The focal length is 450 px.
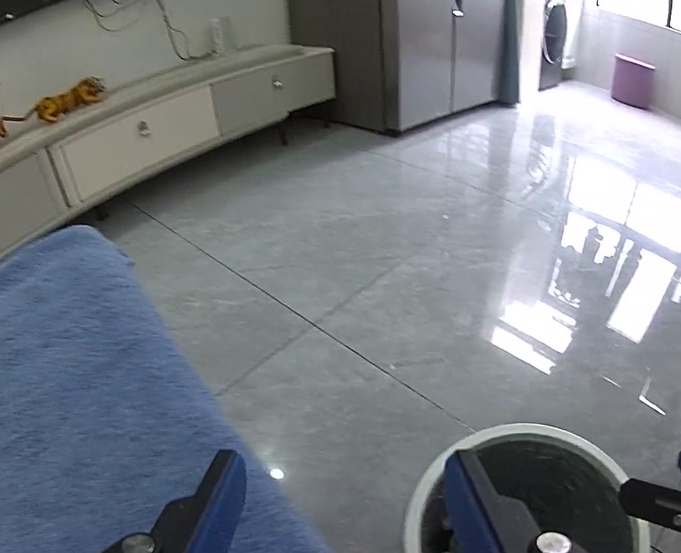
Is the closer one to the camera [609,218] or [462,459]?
[462,459]

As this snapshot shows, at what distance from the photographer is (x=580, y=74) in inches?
121.85

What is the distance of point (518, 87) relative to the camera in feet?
7.21

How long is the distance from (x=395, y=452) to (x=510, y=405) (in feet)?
0.78

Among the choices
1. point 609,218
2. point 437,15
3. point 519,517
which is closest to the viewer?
point 519,517

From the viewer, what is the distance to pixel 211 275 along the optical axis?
1.11m

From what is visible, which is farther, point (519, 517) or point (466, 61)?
point (466, 61)

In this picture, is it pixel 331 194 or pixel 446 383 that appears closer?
pixel 446 383

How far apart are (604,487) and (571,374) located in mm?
468

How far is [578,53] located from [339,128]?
2549mm

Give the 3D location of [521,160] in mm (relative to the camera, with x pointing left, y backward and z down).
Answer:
(-708, -1643, -478)

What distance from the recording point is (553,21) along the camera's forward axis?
240.2 cm

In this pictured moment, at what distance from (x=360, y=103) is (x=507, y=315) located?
1.23m

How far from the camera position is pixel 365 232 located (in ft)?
4.01

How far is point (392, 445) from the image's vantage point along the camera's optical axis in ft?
2.30

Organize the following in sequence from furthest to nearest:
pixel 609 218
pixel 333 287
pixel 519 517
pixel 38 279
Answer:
pixel 609 218
pixel 333 287
pixel 38 279
pixel 519 517

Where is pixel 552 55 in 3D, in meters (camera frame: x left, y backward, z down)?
(-1.419, -2.561, -1.572)

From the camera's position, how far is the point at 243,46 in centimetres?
175.1

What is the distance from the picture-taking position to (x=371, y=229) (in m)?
1.24

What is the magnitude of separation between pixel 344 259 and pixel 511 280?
0.42 meters

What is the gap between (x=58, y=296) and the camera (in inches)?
12.00

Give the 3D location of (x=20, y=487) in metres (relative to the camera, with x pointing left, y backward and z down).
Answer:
(0.177, -0.177, 0.107)

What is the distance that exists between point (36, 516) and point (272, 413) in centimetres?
61.4
